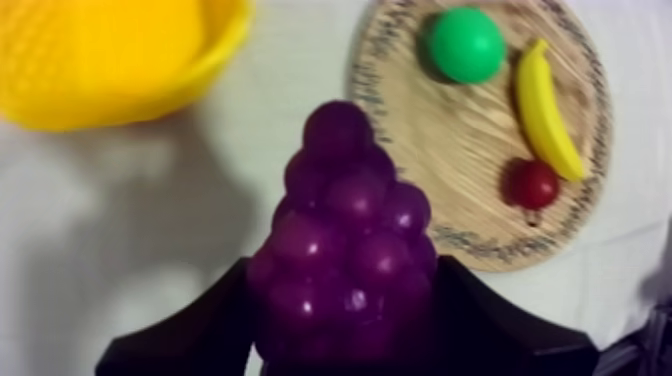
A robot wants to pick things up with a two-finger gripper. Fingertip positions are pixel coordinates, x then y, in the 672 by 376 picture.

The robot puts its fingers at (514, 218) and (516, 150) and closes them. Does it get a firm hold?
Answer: Yes

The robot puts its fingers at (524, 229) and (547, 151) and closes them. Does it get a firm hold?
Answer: No

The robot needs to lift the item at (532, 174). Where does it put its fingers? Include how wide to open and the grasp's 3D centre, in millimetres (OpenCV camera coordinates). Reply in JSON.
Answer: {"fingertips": [[523, 218], [529, 150]], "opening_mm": 69, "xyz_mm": [191, -6, 354]}

